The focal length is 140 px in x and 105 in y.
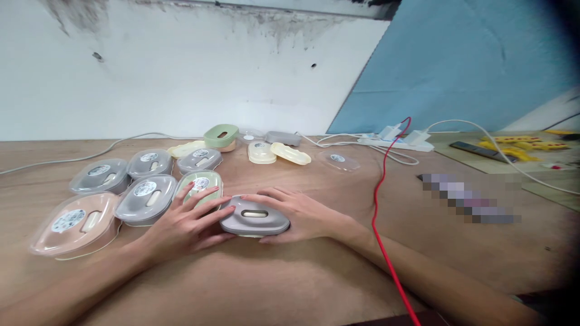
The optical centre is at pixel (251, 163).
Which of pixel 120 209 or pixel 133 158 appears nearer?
pixel 120 209

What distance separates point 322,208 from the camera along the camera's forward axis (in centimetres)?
25.0

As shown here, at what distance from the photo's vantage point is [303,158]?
0.443 metres

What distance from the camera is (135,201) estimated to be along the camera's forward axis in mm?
300

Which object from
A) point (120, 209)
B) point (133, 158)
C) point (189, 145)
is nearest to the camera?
point (120, 209)

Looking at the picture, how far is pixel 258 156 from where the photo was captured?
46.3 centimetres

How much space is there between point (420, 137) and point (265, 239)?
720mm

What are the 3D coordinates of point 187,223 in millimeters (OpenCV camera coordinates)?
(-95, 118, 214)

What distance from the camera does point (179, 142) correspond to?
1.749 ft

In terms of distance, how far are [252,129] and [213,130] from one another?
0.152 metres

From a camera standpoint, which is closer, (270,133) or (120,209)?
(120,209)

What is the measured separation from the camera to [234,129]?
48.6 cm

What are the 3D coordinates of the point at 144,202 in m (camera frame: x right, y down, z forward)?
(-0.225, 0.111, 0.306)

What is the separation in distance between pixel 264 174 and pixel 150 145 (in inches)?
17.18

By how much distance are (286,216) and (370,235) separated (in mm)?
128

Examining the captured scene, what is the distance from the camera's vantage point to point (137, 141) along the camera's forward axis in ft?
1.795

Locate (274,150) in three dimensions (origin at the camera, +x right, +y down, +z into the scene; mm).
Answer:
(74, -54, 436)

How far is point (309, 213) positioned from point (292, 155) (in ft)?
0.831

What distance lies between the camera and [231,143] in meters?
0.464

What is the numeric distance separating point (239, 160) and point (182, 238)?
0.984 feet

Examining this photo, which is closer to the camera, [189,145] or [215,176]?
[215,176]

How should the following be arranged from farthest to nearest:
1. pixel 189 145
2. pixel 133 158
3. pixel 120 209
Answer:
pixel 189 145 → pixel 133 158 → pixel 120 209

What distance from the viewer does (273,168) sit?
1.411 ft
